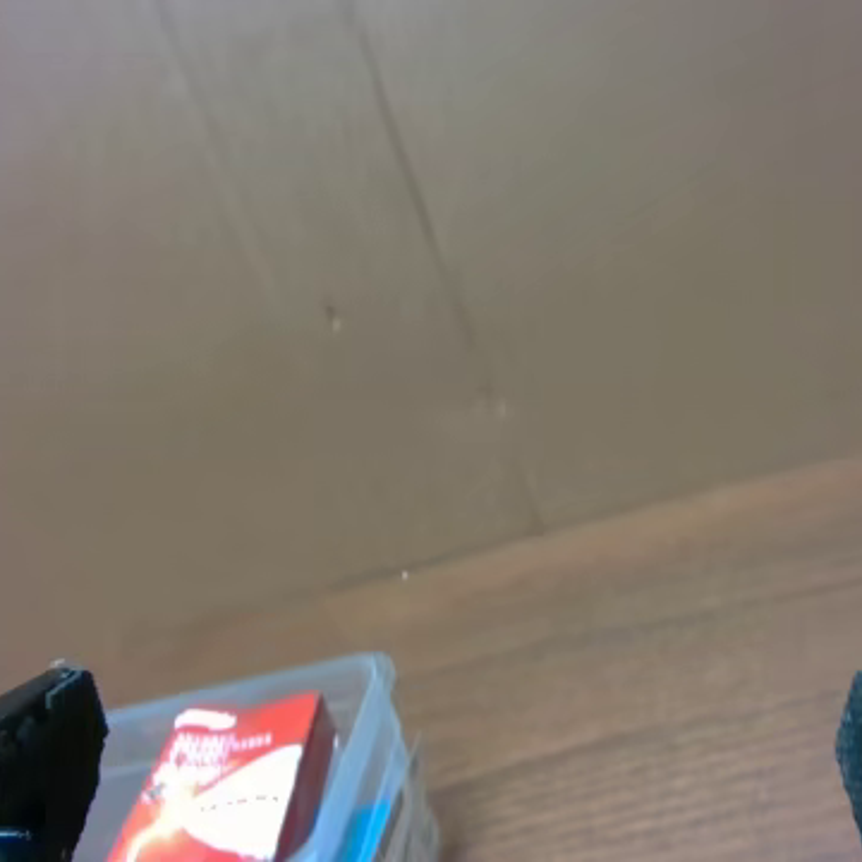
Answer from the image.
Prompt: Estimate how far from the lens the container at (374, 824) is. (Unit: mm) Number only.
Response: 318

Prompt: Alignment to the container, two components please: lateral and vertical. (Unit: mm) Number only. Positive means right and up.
Response: [-36, -209]

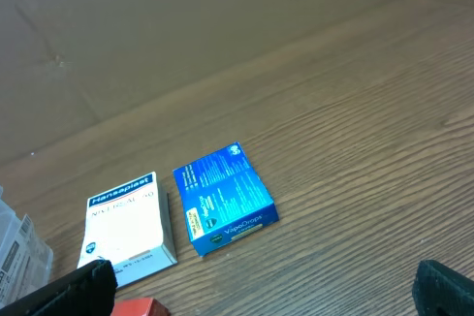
Prompt: Estimate how far from the lens the container at (3, 257) is. (Unit: mm) Number only.
Response: 269

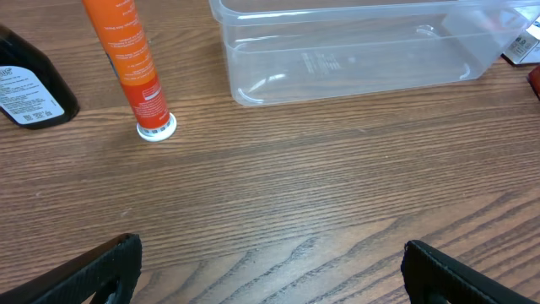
Prompt: Estimate how far from the lens the container at (314, 49) is. (Unit: mm) Number only.
Response: 223

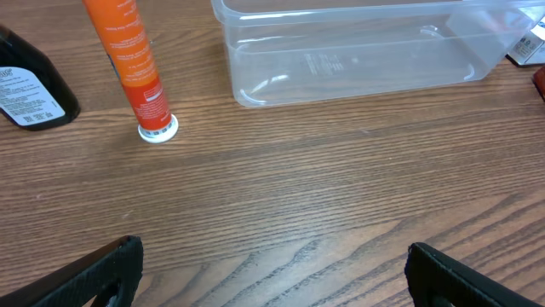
Prompt: Estimate how far from the lens the white cap is. (Unit: mm) Number only.
Response: 238

